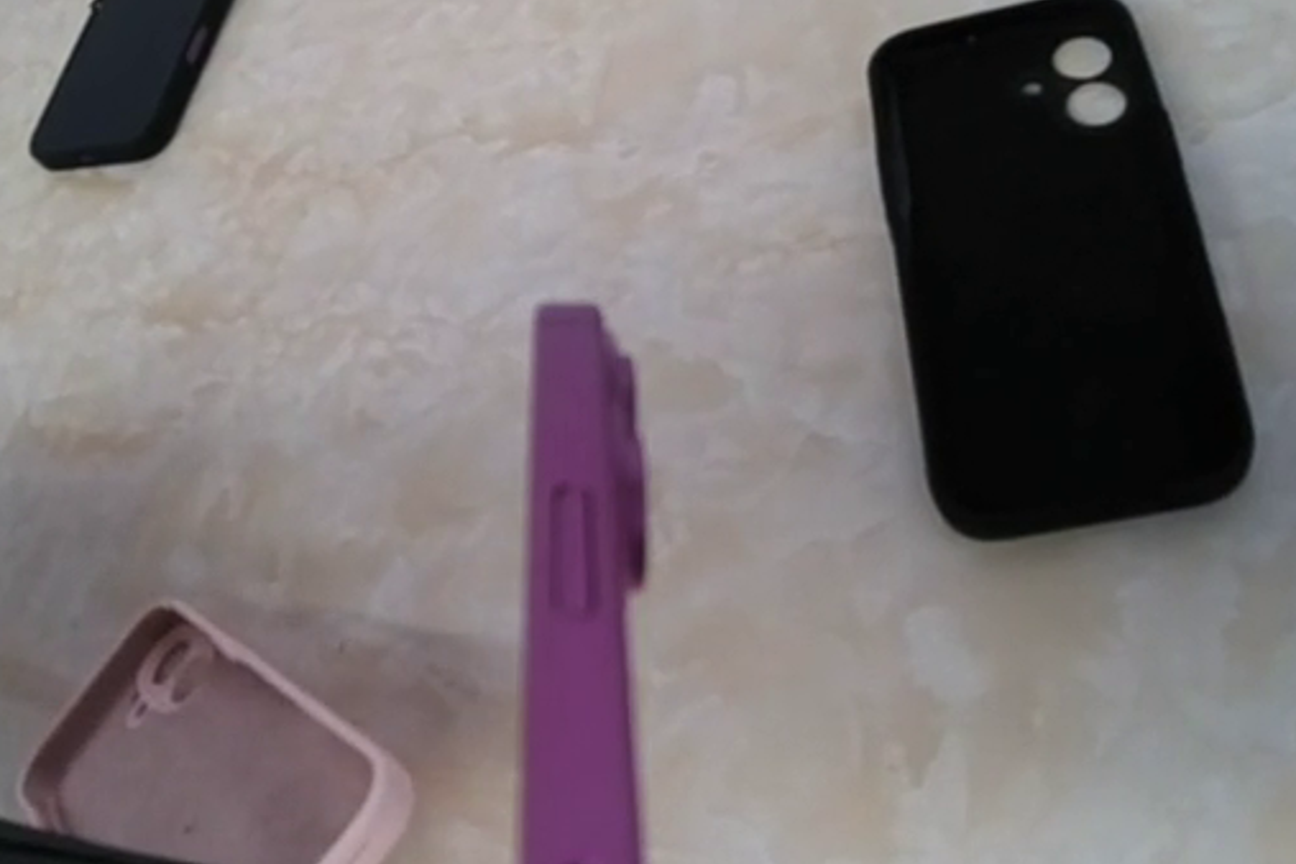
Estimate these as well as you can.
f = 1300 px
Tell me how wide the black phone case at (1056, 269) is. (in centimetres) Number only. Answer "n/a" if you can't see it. 7.6
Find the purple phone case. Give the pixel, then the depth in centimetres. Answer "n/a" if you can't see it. (573, 640), 9.5 centimetres
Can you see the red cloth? no
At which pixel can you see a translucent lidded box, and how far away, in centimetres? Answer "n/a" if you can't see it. n/a
